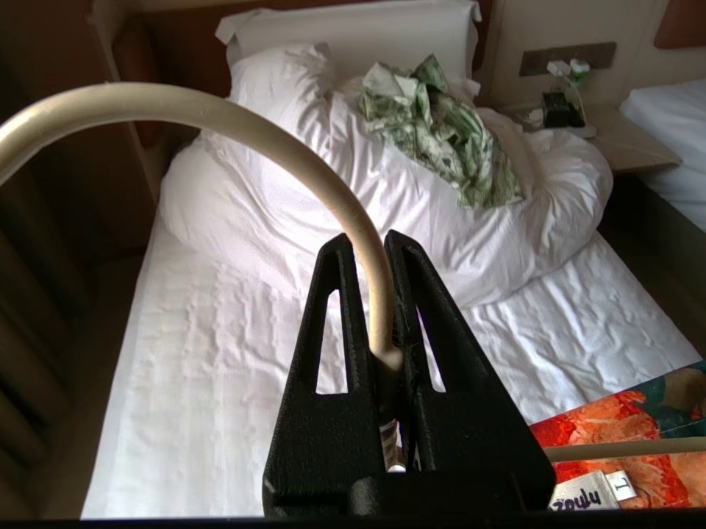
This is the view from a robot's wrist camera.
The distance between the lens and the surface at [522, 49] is 183 cm.
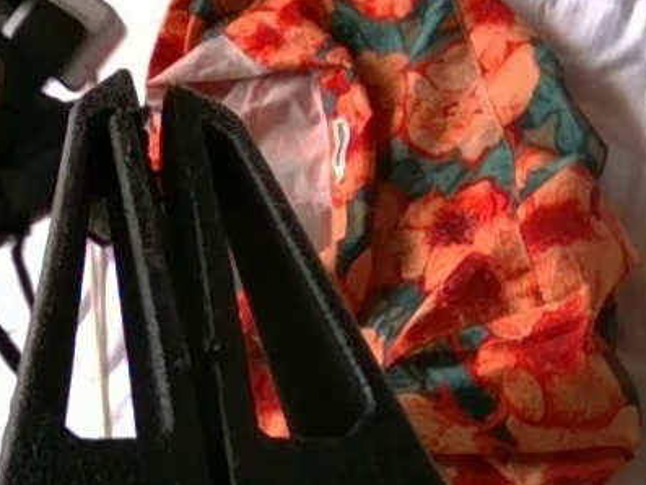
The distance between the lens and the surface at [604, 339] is 72 cm.
